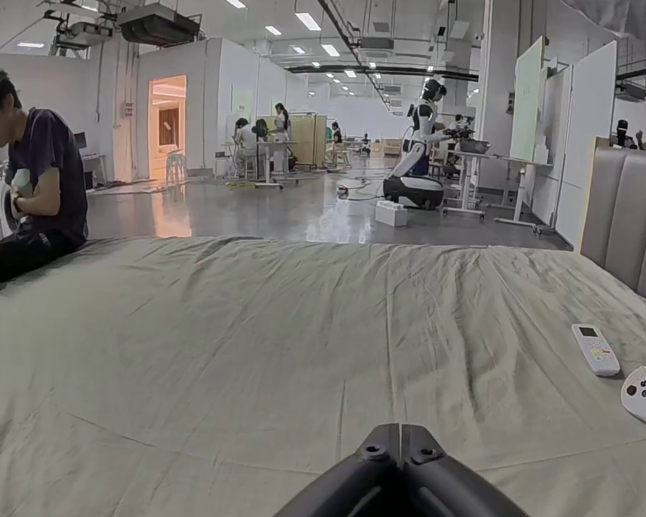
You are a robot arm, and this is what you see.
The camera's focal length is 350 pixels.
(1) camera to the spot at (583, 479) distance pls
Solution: Looks like 23.0 cm.
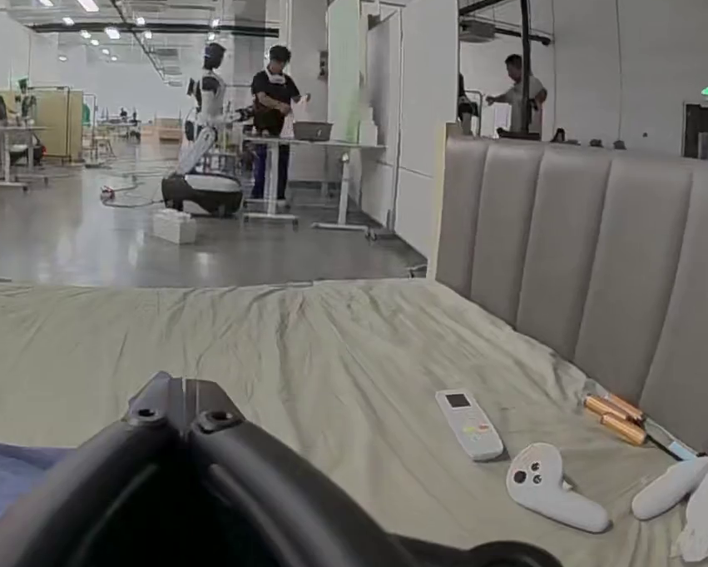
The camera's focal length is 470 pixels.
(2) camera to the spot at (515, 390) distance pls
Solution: Looks like 70.8 cm.
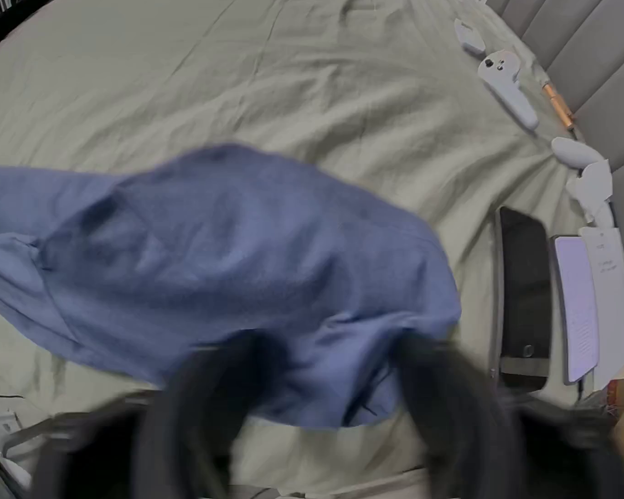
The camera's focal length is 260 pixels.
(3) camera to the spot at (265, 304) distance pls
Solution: Looks like 18.4 cm.
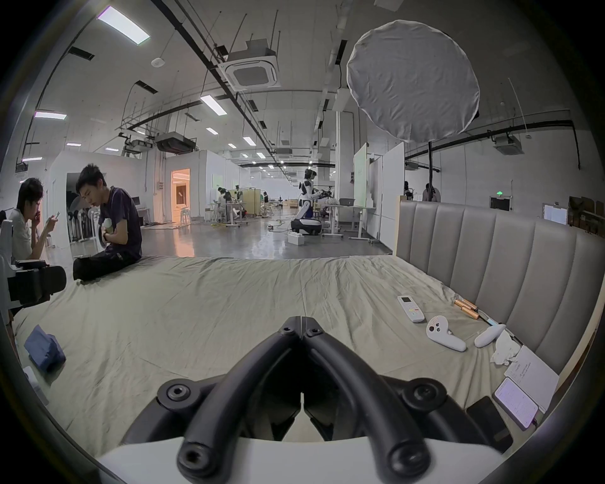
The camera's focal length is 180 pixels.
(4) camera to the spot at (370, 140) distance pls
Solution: Looks like 553.9 cm.
